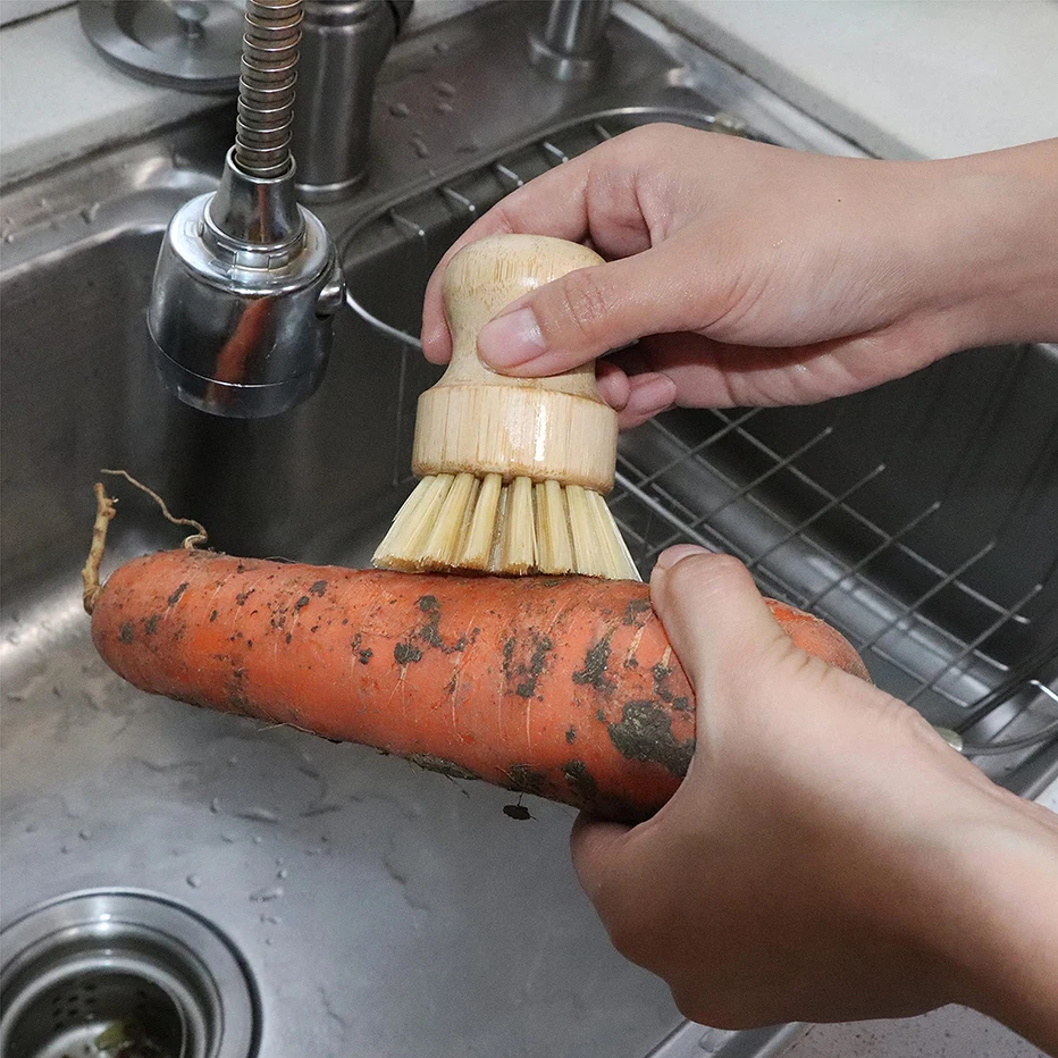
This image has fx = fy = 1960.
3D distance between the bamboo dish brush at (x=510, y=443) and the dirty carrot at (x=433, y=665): 6.3 cm
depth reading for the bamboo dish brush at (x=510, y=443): 48.5 cm
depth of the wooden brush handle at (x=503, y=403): 48.6 cm
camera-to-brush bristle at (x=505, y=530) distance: 49.8 cm
